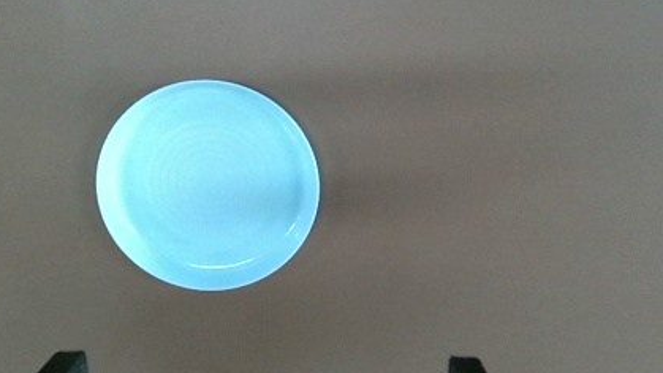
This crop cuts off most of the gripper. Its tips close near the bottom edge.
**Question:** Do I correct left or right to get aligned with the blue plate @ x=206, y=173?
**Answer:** left

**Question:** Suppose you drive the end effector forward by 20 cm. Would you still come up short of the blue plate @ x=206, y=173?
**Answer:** yes

